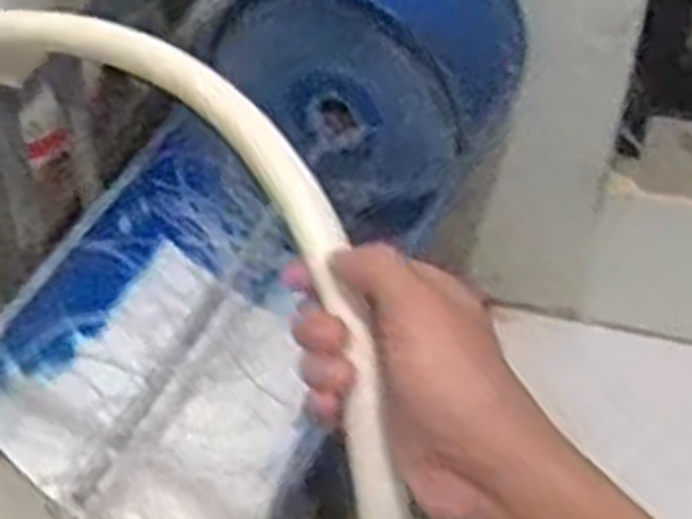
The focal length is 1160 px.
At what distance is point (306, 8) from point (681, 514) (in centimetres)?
86.5

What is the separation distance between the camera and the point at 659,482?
5.122 ft

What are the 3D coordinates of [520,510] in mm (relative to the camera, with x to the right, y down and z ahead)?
(61, 87, 407)

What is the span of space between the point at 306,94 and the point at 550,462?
32.11 inches

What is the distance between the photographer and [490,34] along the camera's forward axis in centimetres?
113.3

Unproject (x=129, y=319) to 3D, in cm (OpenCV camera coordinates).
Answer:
(-20.1, 5.6, 108.9)

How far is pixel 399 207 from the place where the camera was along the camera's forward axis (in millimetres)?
1211

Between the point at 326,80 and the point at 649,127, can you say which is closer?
the point at 326,80

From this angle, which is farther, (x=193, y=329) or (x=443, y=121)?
(x=443, y=121)

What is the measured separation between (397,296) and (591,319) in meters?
1.210

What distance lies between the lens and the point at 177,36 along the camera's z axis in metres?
1.191

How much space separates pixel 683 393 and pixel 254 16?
810 mm

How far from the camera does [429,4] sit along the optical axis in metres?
1.082

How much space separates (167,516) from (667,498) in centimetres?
78.8

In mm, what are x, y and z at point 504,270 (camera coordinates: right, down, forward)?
(214, 14, 1565)

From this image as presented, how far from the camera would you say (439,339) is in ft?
1.349

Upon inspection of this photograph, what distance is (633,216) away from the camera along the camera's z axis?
1466 mm

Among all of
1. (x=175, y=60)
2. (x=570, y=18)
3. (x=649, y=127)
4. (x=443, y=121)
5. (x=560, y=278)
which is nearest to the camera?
(x=175, y=60)

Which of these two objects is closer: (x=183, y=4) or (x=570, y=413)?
(x=183, y=4)

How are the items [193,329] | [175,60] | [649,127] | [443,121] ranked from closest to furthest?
[175,60], [193,329], [443,121], [649,127]

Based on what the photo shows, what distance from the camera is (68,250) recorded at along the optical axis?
102.4 centimetres

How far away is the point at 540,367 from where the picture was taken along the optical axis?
1.575 meters

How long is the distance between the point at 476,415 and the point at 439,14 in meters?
0.739
